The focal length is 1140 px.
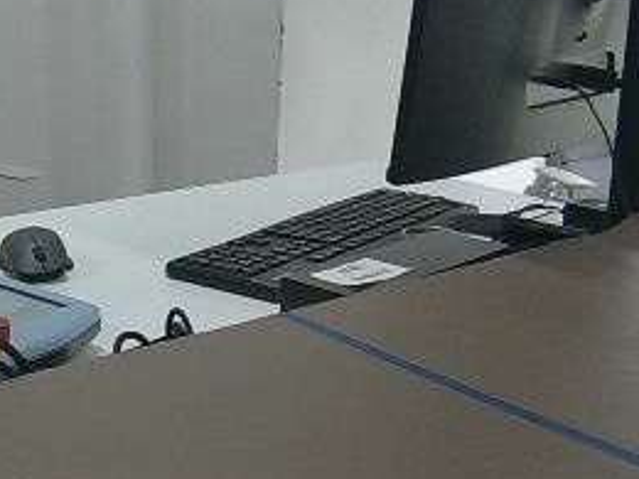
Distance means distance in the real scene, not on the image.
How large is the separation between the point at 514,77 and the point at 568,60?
0.318 feet

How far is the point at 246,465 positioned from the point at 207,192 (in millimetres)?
954

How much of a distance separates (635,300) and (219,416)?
34.8 centimetres

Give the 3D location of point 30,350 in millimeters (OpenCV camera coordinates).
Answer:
(-221, 84, 857)

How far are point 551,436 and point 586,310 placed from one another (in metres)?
0.213

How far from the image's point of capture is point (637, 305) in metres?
0.793

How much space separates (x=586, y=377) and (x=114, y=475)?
290mm

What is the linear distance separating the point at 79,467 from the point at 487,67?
614 millimetres

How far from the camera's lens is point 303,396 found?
61.6 cm

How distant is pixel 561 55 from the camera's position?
1.120m

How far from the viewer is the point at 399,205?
1.368 meters

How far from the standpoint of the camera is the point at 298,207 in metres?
1.406

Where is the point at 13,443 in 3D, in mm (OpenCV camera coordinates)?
(-149, 99, 540)

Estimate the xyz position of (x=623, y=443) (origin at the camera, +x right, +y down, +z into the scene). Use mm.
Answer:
(151, 102, 579)

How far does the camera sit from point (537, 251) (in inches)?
35.70

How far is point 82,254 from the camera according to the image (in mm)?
1196

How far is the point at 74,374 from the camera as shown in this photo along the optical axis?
0.628 meters

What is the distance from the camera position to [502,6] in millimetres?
1013
